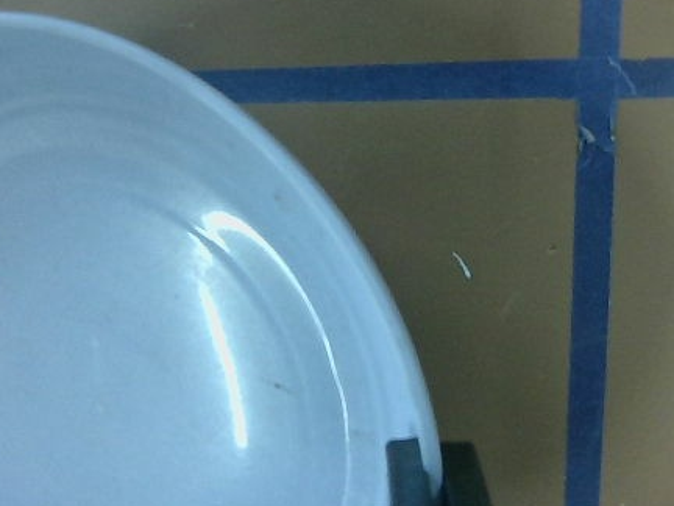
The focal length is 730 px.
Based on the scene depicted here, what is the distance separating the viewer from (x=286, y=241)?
177 millimetres

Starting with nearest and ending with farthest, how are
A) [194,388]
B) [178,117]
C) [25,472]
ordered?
[178,117] → [194,388] → [25,472]

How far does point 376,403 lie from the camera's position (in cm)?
17.6

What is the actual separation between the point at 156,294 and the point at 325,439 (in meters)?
0.057

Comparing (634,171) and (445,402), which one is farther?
(445,402)

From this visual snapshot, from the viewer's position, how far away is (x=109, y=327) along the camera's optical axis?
19.7 cm

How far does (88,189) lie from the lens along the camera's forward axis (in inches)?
7.42

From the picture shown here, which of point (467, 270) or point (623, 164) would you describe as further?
point (467, 270)

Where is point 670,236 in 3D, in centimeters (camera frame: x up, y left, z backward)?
(0.4, -8.7, -18.6)

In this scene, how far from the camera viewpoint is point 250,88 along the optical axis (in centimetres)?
21.2

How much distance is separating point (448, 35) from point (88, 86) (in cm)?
9.2

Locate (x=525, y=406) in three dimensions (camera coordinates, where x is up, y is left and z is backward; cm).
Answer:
(-4.5, -5.5, -21.0)

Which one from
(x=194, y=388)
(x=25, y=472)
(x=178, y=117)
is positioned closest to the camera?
(x=178, y=117)

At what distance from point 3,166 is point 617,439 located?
0.182m

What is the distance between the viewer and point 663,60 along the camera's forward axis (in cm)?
17.6

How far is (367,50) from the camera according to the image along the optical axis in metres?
0.199

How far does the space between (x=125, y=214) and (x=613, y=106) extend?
0.420 ft

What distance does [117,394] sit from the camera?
7.93 inches

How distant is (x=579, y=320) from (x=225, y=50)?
12.7 centimetres

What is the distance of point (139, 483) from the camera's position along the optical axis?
205 mm

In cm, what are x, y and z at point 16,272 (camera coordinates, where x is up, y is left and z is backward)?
(-0.5, 8.6, -20.0)

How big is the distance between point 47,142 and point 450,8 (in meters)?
0.109

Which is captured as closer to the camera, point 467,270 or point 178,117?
point 178,117
